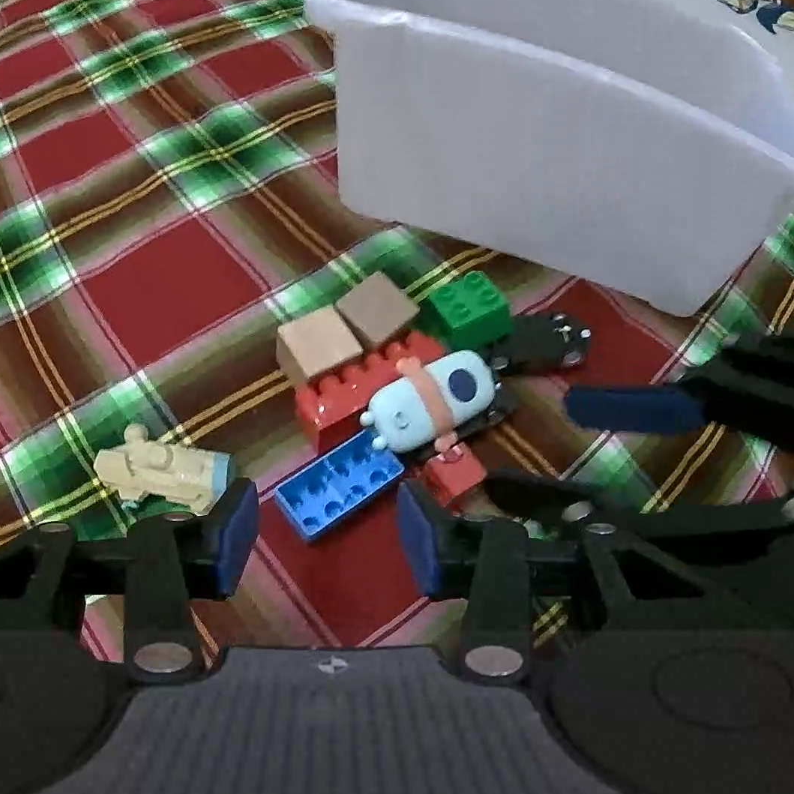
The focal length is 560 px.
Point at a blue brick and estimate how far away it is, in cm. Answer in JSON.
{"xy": [341, 480], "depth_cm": 22.5}
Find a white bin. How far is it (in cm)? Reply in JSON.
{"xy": [524, 105], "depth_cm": 21.5}
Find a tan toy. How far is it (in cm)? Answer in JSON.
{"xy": [191, 477], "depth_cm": 22.3}
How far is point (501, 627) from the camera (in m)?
0.066
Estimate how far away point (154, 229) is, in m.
0.314
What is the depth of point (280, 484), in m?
0.241
